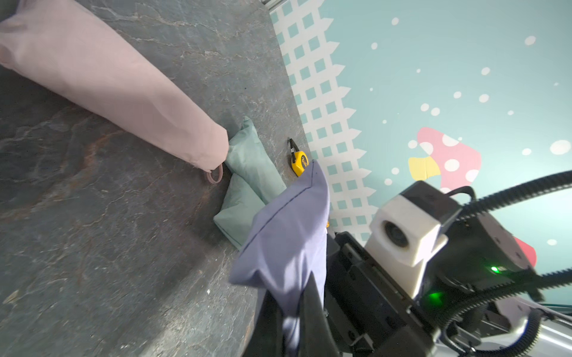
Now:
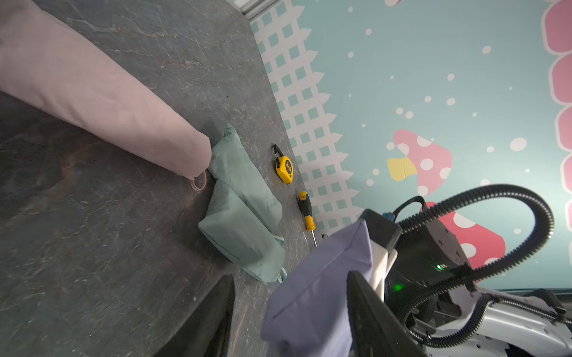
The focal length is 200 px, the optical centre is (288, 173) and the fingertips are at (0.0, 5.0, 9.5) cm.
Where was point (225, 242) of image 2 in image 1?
[239, 236]
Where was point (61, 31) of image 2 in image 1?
[84, 17]
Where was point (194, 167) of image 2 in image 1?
[212, 159]
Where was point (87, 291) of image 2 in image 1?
[106, 279]
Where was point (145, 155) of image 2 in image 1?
[162, 145]
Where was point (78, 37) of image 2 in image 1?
[101, 24]
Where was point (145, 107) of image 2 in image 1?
[164, 96]
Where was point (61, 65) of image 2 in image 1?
[83, 51]
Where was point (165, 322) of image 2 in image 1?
[179, 313]
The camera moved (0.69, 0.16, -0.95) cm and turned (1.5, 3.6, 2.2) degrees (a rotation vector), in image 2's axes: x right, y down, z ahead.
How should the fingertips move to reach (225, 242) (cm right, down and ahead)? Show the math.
Match in image 1: (239, 236)
Lens distortion: small
Without the rotation = (239, 236) rotated by (-1.5, -3.6, -2.2) degrees = (228, 245)
Shift in x = 228 − 225 = 3 px, too small to triangulate
Depth by eye ≈ 25.2 cm
Right of the camera ≈ -8.0 cm
Down from the camera ≈ 8.1 cm
From the fingertips = (right, down, depth) − fingertips = (-8.0, 8.1, 25.2) − (0.0, 5.0, 9.5) = (-8.0, 3.1, 15.7) cm
Is that point where the fingertips would close? no
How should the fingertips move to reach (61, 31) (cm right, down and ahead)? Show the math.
Match in image 1: (84, 17)
Lens distortion: small
Without the rotation = (84, 17) rotated by (-1.5, -3.6, -2.2) degrees = (55, 23)
Shift in y = 23 − 31 = -8 px, too small to triangulate
Depth by eye ≈ 14.9 cm
Right of the camera ≈ -17.0 cm
Down from the camera ≈ -9.9 cm
From the fingertips = (right, down, depth) − fingertips = (-17.0, -9.9, 14.9) − (0.0, 5.0, 9.5) = (-17.0, -14.9, 5.4) cm
Is that point where the fingertips would close? no
